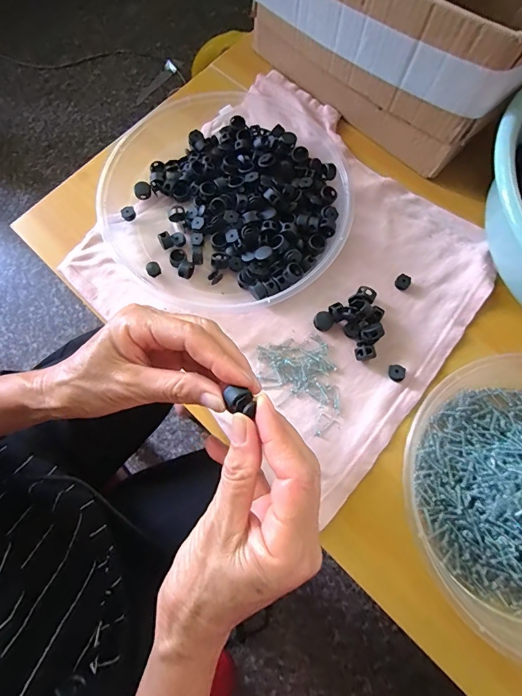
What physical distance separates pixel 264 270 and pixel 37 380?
20.3 centimetres

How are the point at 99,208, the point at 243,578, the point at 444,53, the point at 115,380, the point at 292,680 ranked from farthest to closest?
the point at 292,680, the point at 99,208, the point at 444,53, the point at 115,380, the point at 243,578

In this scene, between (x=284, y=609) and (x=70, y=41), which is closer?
(x=284, y=609)

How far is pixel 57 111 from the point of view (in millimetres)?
956

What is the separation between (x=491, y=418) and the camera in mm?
341

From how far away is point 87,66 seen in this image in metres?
0.99

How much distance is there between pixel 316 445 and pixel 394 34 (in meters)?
0.34

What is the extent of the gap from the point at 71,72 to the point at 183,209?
3.374ft

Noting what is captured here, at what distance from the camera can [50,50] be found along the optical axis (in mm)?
1031

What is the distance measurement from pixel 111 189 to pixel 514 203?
0.36 meters

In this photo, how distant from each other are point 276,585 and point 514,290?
1.073 ft

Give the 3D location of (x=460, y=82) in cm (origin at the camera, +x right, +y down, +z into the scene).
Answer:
(15.8, -21.2, 29.2)

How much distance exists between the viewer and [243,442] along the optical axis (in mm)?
219

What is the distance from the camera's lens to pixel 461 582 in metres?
0.32

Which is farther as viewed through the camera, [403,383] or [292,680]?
[292,680]

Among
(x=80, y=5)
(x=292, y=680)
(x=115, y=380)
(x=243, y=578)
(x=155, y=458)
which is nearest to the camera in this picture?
(x=243, y=578)

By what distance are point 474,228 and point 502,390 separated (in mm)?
156

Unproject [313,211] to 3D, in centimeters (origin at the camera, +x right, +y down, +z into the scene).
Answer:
(4.9, -13.3, 35.9)

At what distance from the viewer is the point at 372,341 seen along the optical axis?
0.34 m

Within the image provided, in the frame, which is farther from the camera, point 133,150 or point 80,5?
point 80,5

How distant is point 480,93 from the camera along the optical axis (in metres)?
0.29

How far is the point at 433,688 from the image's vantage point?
79.0cm

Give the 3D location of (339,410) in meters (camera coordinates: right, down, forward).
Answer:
(0.065, 0.051, 0.344)
